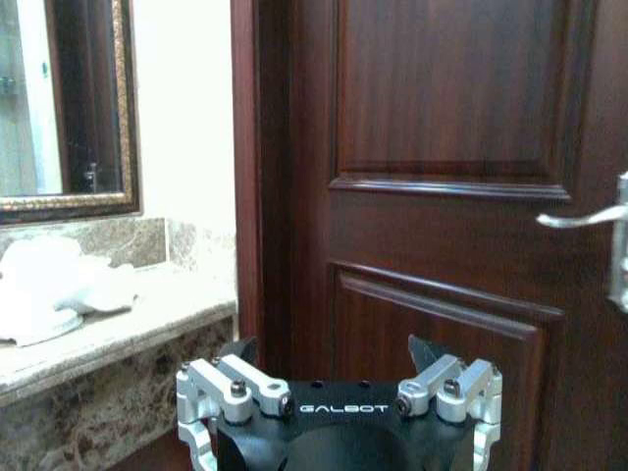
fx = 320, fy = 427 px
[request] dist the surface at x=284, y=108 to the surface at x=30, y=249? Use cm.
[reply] 59.2 centimeters
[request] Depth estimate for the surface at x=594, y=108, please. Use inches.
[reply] 17.1 inches
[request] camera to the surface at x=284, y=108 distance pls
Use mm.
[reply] 768 millimeters
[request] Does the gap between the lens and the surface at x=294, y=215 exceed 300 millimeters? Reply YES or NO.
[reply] YES
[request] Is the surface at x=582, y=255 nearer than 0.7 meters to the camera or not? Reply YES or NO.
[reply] YES
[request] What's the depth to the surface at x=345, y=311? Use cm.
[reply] 73.4 centimeters
